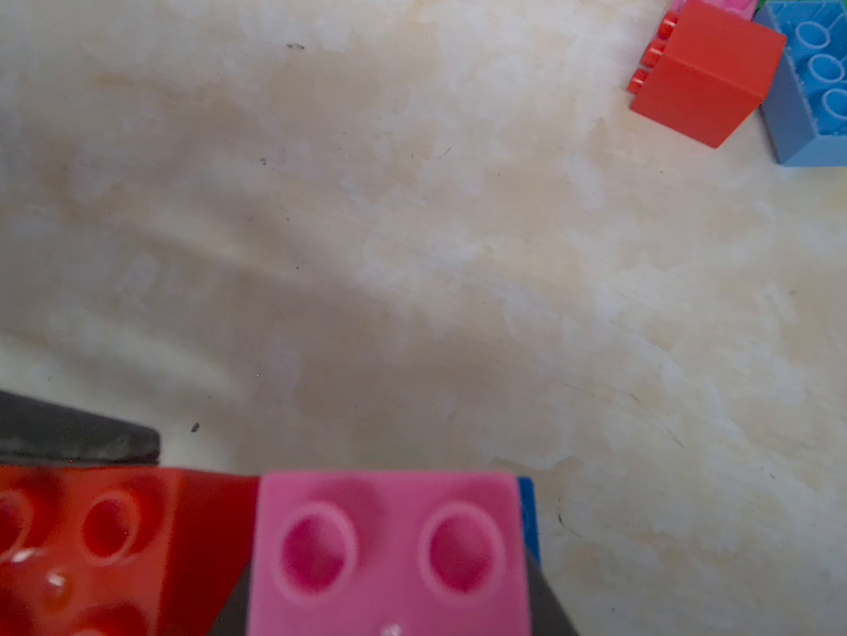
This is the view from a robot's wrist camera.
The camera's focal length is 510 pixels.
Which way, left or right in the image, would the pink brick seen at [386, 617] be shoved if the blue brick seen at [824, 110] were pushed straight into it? left
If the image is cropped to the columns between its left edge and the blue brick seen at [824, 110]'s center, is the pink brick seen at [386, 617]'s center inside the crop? yes
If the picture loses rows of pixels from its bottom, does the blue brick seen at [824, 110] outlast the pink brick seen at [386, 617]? yes
